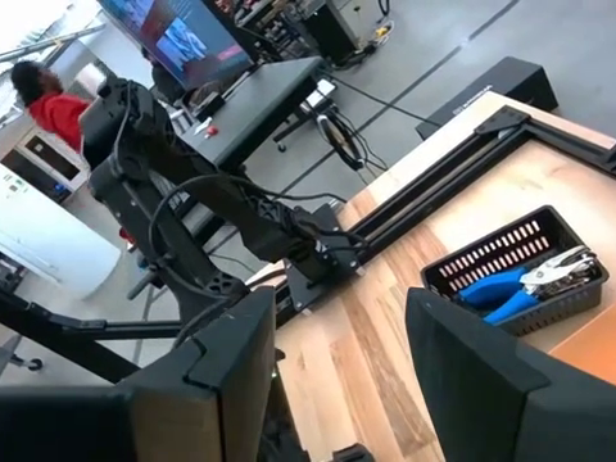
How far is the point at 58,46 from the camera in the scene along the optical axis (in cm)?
416.4

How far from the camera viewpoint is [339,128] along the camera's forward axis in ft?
5.128

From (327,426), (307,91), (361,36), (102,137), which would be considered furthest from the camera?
(361,36)

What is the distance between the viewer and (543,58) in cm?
211.3

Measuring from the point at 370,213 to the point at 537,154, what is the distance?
25.6 cm

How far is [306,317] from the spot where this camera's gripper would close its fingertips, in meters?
0.560

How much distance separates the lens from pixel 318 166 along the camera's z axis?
9.258ft

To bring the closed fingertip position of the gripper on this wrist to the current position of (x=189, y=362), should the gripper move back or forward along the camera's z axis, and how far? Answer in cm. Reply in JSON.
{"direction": "back", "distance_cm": 4.4}

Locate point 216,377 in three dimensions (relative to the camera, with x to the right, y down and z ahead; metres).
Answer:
(-0.014, 0.022, 0.062)

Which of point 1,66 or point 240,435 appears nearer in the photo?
point 240,435

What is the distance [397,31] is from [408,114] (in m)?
1.448

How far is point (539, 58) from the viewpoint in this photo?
2.135 m

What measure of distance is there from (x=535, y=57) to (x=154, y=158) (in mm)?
2320

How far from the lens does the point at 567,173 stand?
51.3 cm

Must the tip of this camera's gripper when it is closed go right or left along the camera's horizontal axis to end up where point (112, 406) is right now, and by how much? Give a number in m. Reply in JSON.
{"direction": "left", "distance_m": 0.025}

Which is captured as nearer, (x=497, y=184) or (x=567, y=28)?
(x=497, y=184)

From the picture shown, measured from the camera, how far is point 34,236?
361.9 cm

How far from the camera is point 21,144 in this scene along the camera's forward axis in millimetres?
4149

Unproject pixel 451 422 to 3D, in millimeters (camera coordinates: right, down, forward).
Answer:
(28, 37, 81)

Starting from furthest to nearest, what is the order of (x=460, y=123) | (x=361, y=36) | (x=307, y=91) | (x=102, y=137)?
(x=361, y=36)
(x=307, y=91)
(x=460, y=123)
(x=102, y=137)

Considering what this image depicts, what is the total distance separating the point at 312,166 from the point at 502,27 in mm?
1450

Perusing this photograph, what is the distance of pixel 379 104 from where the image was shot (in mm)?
2927

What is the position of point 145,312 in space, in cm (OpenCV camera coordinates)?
(-116.0, 58.2, 295.0)

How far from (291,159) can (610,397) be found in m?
3.188

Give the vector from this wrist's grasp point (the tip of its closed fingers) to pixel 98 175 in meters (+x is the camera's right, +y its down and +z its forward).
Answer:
(-0.209, -0.072, 0.283)

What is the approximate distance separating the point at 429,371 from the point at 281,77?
1.162m

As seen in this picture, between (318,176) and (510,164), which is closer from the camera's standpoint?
(510,164)
